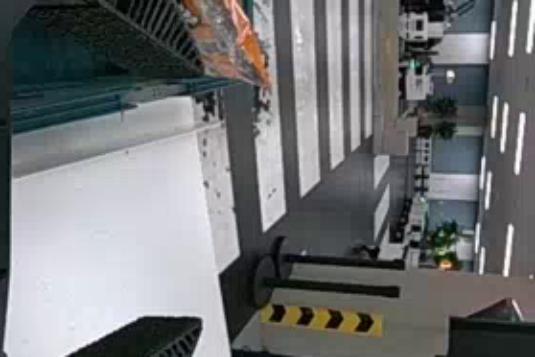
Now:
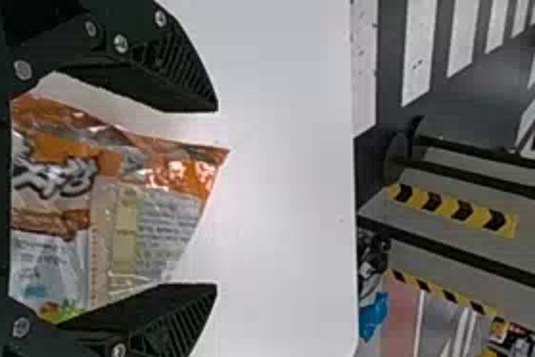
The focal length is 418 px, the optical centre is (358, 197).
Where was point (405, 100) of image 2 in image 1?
[266, 226]
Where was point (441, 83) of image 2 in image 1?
[297, 203]
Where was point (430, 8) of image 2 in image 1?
[276, 144]
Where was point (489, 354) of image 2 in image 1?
out of view
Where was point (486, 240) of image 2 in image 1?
[358, 345]
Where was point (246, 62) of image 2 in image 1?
[143, 302]
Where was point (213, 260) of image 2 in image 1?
out of view
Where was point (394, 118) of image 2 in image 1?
[257, 243]
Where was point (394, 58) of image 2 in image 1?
[249, 192]
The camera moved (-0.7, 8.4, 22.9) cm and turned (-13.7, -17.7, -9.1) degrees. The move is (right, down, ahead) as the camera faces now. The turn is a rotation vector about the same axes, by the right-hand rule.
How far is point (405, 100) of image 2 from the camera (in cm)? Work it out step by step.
In image 1: (266, 226)
Lens distortion: small
With the camera's turn undone = (266, 226) rotated by (13.7, 17.7, 9.1) degrees = (401, 121)
Disparity in y = 121 - 100 = 21 px
Pixels from centre = 121 - 197 = -76 px
Depth = (focal length * move down - pixels from centre * move ahead) / disparity = (418 * 8.4 - (-76) * 22.9) / 21 = (3511.2 - (-1740.4)) / 21 = 5251.6 / 21 = 250.1 cm
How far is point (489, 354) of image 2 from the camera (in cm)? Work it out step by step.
In image 1: out of view, so can't triangulate
Depth: about 981.1 cm
